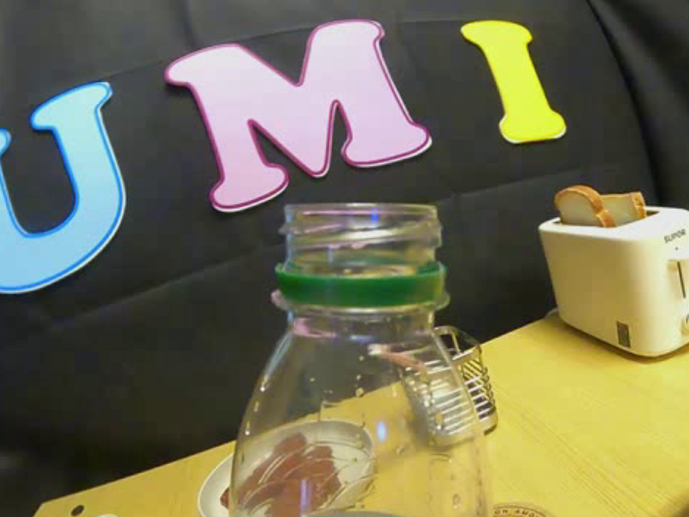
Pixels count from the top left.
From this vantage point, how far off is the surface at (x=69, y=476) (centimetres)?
~57.6 cm

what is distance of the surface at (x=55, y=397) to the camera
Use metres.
~0.575 m

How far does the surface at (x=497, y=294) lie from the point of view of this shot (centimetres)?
~76.8 cm

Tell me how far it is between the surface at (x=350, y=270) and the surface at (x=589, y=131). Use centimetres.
~102.0 cm

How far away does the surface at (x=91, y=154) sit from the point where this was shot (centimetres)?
~61.1 cm

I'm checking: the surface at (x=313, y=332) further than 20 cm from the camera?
no

